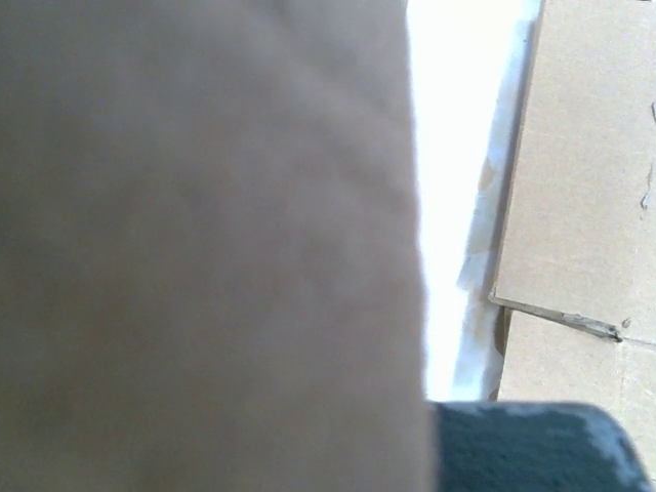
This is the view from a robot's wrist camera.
the plain brown corrugated paper box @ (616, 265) horizontal side vs hand = right
estimated depth of the plain brown corrugated paper box = 20.4 cm
